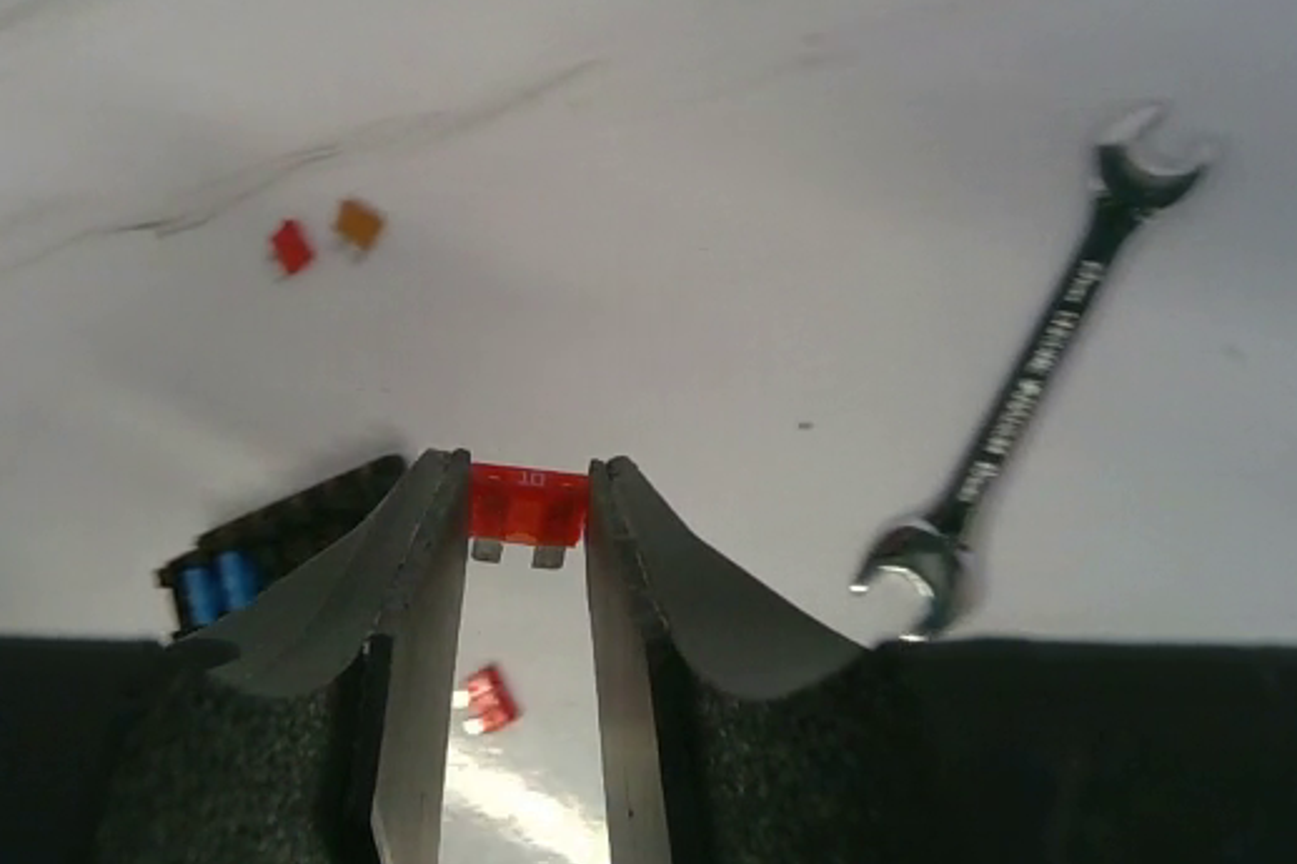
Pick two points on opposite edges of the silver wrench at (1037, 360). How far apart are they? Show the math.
Real size ≈ 12.8 cm
Edge pixels: (911, 585), (1146, 168)
Size in pixels = √((1146 - 911)² + (585 - 168)²) = 479 px
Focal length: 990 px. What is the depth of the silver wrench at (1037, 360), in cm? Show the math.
Distance from the camera = focal length · real size / size in pixels = 990 · 12.8 / 479 = 26.5 cm
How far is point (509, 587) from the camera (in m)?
0.33
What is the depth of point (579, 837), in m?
0.31
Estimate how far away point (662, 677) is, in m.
0.07
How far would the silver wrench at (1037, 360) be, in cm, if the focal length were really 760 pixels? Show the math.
Distance from the camera = focal length · real size / size in pixels = 760 · 12.8 / 479 = 20.3 cm
